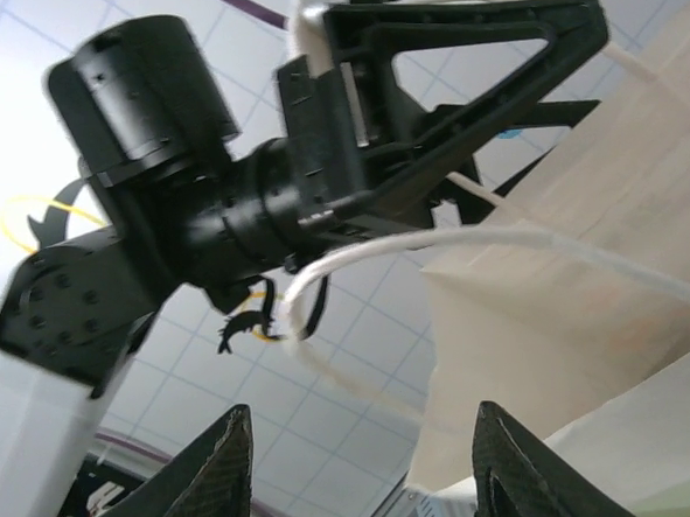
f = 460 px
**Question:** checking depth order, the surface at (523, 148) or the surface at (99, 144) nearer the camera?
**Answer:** the surface at (99, 144)

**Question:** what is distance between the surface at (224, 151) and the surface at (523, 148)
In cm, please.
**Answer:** 43.4 centimetres

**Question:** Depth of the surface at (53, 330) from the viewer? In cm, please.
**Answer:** 21.2 centimetres

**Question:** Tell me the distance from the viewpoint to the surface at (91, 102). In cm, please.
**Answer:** 19.9 centimetres

